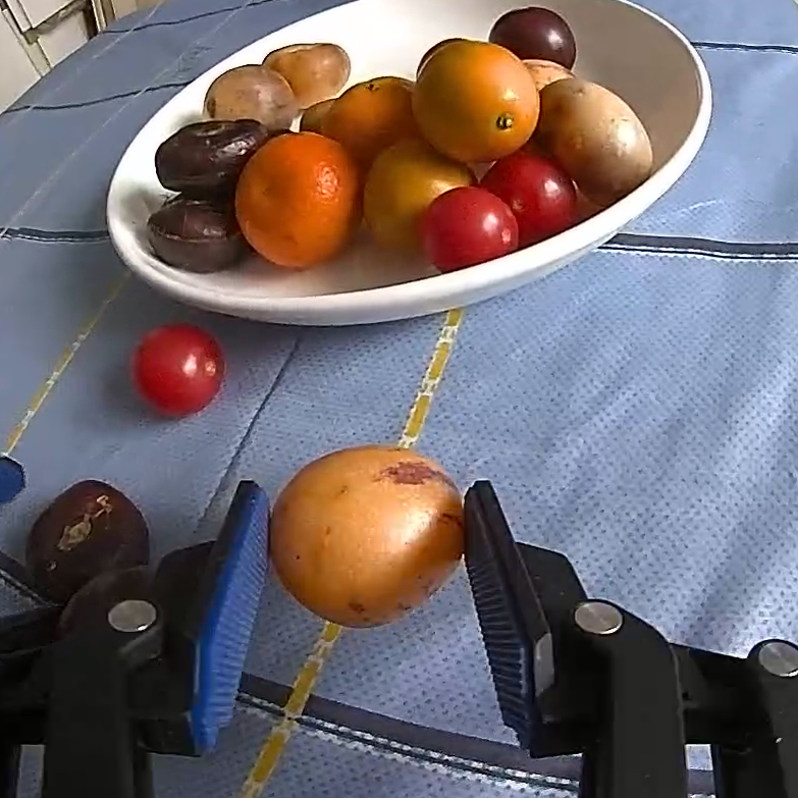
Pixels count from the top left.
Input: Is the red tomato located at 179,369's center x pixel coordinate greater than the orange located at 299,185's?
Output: No.
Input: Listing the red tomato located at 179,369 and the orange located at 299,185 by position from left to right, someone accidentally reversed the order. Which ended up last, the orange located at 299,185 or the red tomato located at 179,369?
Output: The red tomato.
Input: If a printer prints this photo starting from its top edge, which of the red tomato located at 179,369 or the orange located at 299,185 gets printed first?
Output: The orange.
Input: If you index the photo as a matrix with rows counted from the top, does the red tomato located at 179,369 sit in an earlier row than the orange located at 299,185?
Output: No.
